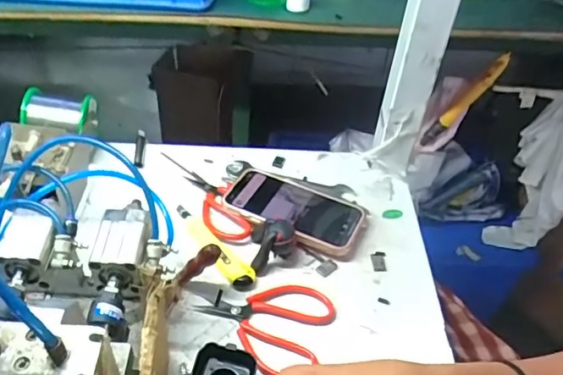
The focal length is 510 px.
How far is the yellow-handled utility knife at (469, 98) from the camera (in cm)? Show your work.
Edge pixels: (508, 52), (421, 148)
Physical span across the view ≈ 21.0 cm
Apparent span = √((508 - 421)² + (148 - 52)²) = 130 px
Depth = focal length · physical span / apparent span = 510 · 21.0 / 130 = 82.4 cm
